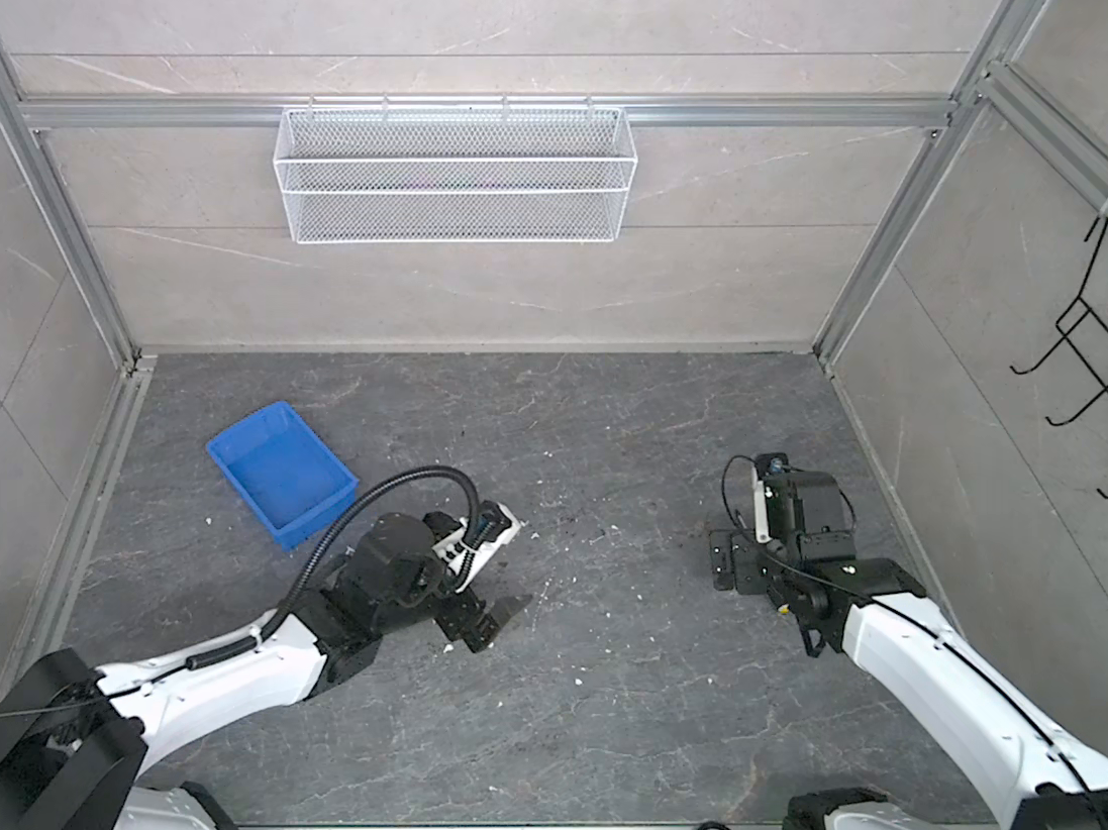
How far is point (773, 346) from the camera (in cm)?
127.8
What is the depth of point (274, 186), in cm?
88.9
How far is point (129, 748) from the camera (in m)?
0.430
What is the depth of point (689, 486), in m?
1.068
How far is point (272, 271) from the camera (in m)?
1.151
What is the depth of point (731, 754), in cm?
83.2
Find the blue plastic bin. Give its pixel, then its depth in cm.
(299, 488), 107.6 cm
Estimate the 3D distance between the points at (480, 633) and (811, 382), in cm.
77.9
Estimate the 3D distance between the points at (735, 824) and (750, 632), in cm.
22.6
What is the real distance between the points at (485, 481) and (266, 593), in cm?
34.1
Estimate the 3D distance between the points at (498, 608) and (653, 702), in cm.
27.7
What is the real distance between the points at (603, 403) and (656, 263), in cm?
23.3
